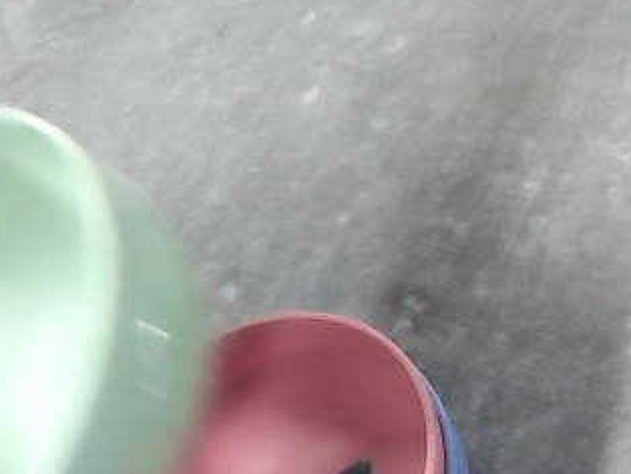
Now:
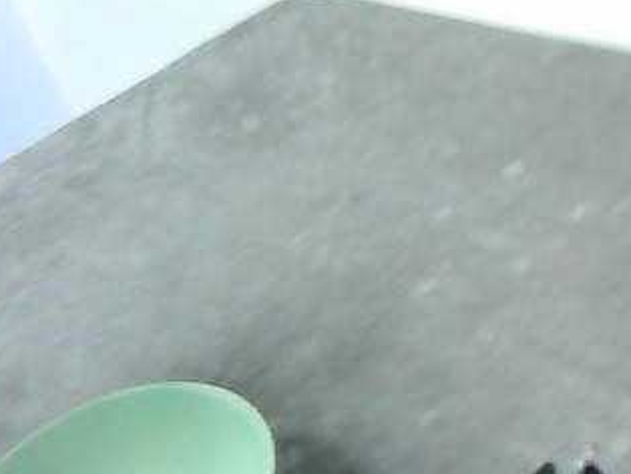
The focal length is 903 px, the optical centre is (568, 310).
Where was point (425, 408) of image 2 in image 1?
[338, 211]
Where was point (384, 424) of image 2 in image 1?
[305, 238]
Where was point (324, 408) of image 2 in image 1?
[245, 242]
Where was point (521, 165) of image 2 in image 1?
out of view
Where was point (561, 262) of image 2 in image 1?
[436, 28]
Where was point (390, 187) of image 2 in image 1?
[251, 10]
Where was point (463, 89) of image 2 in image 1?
out of view
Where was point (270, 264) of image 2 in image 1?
[156, 124]
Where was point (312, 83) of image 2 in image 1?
out of view
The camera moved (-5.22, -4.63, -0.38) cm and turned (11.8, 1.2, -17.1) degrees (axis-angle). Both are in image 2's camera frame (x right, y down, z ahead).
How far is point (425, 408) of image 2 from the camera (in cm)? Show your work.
In image 1: (338, 211)
Lens distortion: small
With the camera's turn undone = (338, 211) rotated by (-11.8, -1.2, 17.1) degrees = (332, 329)
Parallax in x = 332 - 425 = -93 px
Pixels from centre = 332 - 568 = -236 px
Depth = (focal length * move right - pixels from centre * move ahead) / parallax = (903 * (-5.22) - (-236) * (-0.38)) / (-93) = (-4713.66 - 89.68) / (-93) = -4803.34 / (-93) = 51.6 cm
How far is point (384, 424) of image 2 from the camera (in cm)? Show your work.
In image 1: (305, 238)
Lens distortion: small
With the camera's turn undone = (305, 238) rotated by (-11.8, -1.2, 17.1) degrees = (291, 345)
Parallax in x = 291 - 384 = -93 px
Pixels from centre = 291 - 568 = -277 px
Depth = (focal length * move right - pixels from centre * move ahead) / parallax = (903 * (-5.22) - (-277) * (-0.38)) / (-93) = (-4713.66 - 105.26) / (-93) = -4818.92 / (-93) = 51.8 cm
